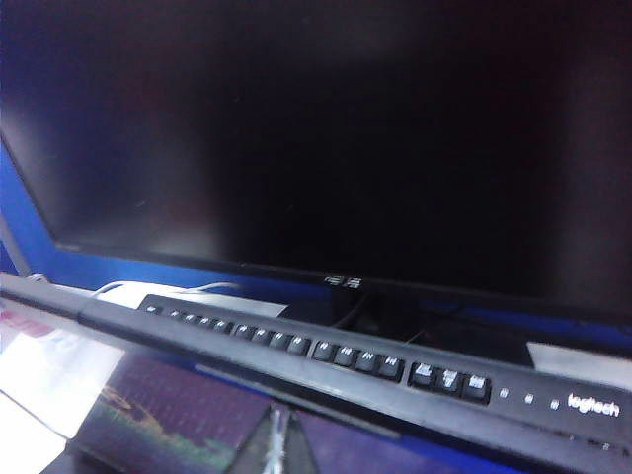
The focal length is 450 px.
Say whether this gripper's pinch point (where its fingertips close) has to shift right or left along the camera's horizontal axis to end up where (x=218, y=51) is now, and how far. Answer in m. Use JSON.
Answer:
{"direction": "left", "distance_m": 0.051}

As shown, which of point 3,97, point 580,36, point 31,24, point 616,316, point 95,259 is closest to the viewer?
point 580,36

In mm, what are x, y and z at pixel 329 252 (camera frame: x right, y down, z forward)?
(5, 12, 311)

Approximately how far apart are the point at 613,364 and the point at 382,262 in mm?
266

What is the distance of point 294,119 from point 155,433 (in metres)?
0.287

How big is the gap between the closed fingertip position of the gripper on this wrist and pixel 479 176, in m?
0.183

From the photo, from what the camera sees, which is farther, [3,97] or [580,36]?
[3,97]

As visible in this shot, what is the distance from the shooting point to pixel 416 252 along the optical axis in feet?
0.923

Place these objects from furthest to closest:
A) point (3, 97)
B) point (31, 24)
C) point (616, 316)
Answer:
1. point (3, 97)
2. point (31, 24)
3. point (616, 316)

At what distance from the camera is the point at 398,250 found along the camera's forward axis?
0.938 ft

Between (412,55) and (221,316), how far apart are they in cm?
31.2

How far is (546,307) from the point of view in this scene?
26.6cm

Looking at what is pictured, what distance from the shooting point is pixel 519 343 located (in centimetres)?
42.0

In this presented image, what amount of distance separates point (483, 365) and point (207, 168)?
0.250 metres

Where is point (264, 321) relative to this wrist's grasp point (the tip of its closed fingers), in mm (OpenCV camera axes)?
(-45, 44, 327)

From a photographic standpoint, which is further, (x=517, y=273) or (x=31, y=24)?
(x=31, y=24)

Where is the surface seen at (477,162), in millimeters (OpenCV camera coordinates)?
(81, -38, 235)

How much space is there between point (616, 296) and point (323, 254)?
0.572 feet

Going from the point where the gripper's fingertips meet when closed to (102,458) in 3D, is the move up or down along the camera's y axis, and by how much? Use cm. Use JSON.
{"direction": "down", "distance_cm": 14.2}

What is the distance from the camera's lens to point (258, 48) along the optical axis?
0.819 ft

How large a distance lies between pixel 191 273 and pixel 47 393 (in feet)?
0.696

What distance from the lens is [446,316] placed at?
0.450 meters

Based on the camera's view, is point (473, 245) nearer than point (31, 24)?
Yes

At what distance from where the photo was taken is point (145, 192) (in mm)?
354

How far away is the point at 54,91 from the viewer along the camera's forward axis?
1.104 feet

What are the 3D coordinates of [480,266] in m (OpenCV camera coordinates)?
(0.095, 0.018, 0.268)

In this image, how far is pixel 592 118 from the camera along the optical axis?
203 millimetres
